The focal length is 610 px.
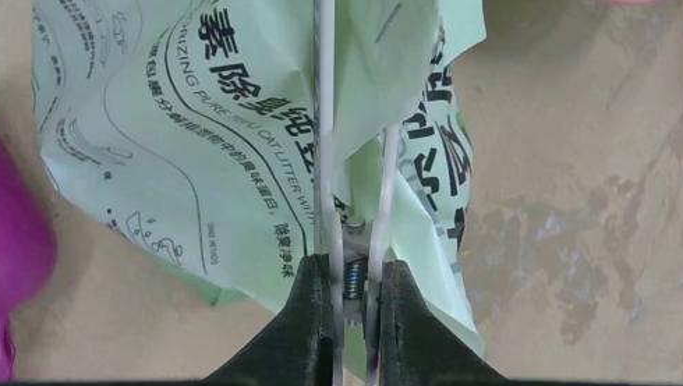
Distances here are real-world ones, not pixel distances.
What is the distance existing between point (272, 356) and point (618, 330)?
42.2 centimetres

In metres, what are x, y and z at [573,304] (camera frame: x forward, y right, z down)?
(0.427, 0.167, 0.080)

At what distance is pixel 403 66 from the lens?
0.396ft

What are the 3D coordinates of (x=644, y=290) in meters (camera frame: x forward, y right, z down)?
(0.443, 0.228, 0.073)

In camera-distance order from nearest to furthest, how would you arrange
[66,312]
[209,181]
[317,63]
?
1. [317,63]
2. [209,181]
3. [66,312]

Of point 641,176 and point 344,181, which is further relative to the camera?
point 641,176

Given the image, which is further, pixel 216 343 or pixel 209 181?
pixel 216 343

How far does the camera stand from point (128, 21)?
176 mm

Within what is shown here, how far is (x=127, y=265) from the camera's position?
1.130ft

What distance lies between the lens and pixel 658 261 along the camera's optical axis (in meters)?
0.445

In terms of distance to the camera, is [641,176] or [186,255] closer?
[186,255]

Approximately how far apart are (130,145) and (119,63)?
0.025 meters

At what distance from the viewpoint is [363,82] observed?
0.428ft

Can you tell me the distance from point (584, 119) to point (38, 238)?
347 mm

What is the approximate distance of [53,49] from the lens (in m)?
0.208

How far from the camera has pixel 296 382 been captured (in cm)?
7.6

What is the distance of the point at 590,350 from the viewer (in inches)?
17.08

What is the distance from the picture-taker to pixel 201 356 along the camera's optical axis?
1.177 feet

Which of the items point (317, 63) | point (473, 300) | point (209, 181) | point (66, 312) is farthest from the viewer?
point (473, 300)

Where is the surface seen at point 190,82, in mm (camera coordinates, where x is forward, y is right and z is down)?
(157, -39, -28)

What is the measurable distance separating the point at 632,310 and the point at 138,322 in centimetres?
34.7

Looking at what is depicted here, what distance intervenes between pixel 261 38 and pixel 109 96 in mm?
65

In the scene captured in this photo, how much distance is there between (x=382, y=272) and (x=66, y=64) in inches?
5.46
